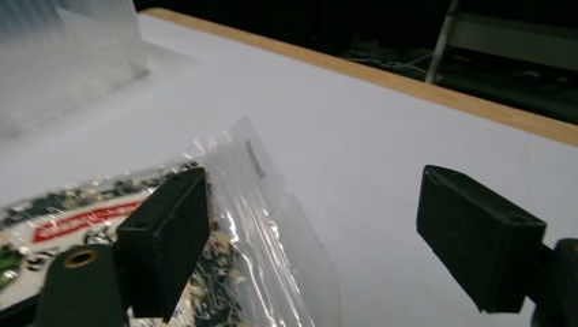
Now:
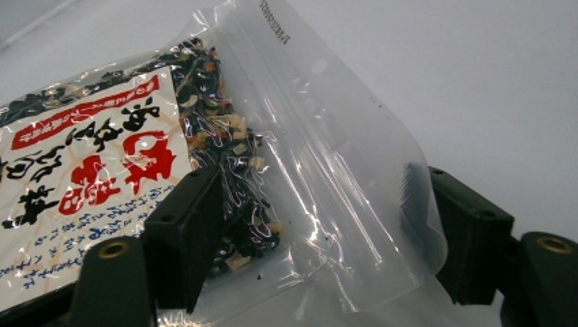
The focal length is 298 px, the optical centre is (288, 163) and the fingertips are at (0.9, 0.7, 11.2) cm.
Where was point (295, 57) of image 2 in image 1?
[267, 192]
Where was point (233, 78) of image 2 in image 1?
[221, 200]
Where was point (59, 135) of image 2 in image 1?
[76, 235]
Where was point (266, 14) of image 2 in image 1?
[249, 151]
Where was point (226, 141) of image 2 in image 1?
[213, 253]
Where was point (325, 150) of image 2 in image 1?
[283, 269]
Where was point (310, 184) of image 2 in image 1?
[271, 293]
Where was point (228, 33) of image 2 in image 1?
[219, 161]
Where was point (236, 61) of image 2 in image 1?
[224, 187]
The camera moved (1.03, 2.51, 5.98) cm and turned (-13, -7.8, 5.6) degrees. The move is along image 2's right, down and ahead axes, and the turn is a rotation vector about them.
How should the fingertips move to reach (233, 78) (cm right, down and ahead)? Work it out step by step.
Match in image 1: (221, 200)
Lens distortion: small
Corrected for the turn = (221, 200) rotated by (13, 7.8, -5.6) degrees = (263, 136)
Parallax in y = 136 - 78 = 58 px
Pixels from centre = 136 - 163 = -27 px
Depth = (focal length * move down - pixels from centre * move ahead) / parallax = (298 * 2.51 - (-27) * 5.98) / 58 = (747.98 - (-161.46)) / 58 = 909.44 / 58 = 15.7 cm
Right of the camera = (x - centre x) * depth / focal length = (233 - 288) * 15.7 / 298 = -2.9 cm
Down from the camera = (y - centre y) * depth / focal length = (78 - 163) * 15.7 / 298 = -4.5 cm
Offset = (right, down, depth) - fingertips = (-2.9, -4.5, 15.7) - (0.9, 0.7, 11.2) = (-3.8, -5.2, 4.5) cm
If I closed now, would that point be between the fingertips? no
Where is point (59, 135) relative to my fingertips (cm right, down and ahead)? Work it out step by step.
Match in image 1: (76, 235)
Lens distortion: small
Corrected for the turn = (76, 235) rotated by (13, 7.8, -5.6) degrees = (142, 179)
Parallax in x = 142 - 59 = 83 px
Pixels from centre = 142 - 288 = -146 px
Depth = (focal length * move right - pixels from centre * move ahead) / parallax = (298 * 1.03 - (-146) * 5.98) / 83 = (306.94 - (-873.08)) / 83 = 1180.02 / 83 = 14.2 cm
Right of the camera ~ -11.1 cm
Down from the camera ~ -1.3 cm
Offset = (right, down, depth) - fingertips = (-11.1, -1.3, 14.2) - (0.9, 0.7, 11.2) = (-12.0, -2.0, 3.0) cm
If I closed now, would that point be between the fingertips? no
